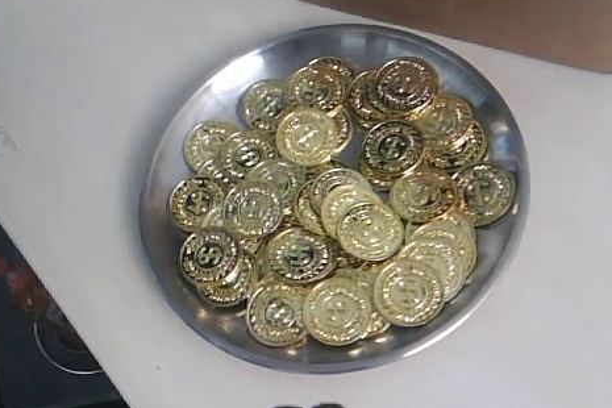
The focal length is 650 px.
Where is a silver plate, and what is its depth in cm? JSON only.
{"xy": [167, 259], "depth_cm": 34.8}
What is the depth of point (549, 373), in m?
0.301
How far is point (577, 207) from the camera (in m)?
0.328
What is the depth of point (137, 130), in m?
0.393
